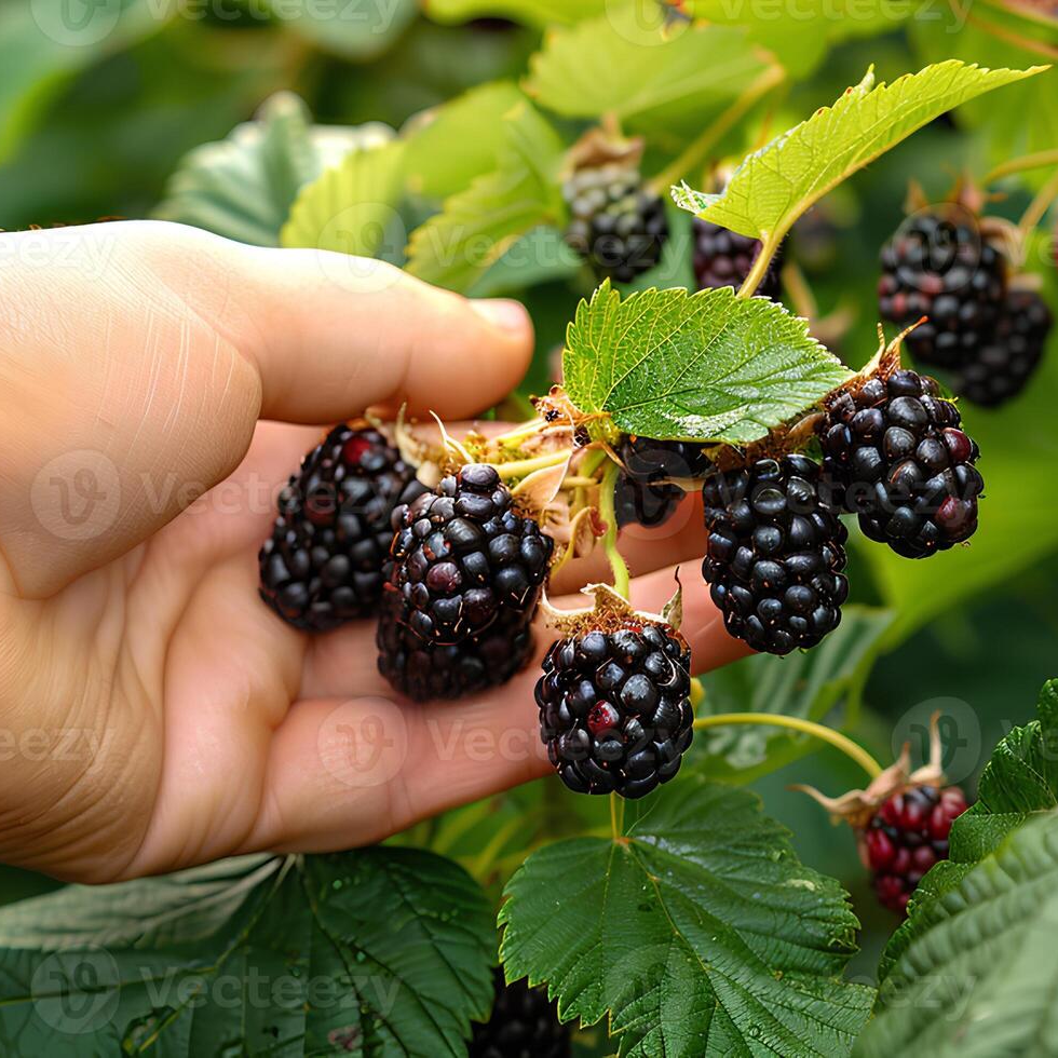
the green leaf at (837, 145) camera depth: 26.2 centimetres
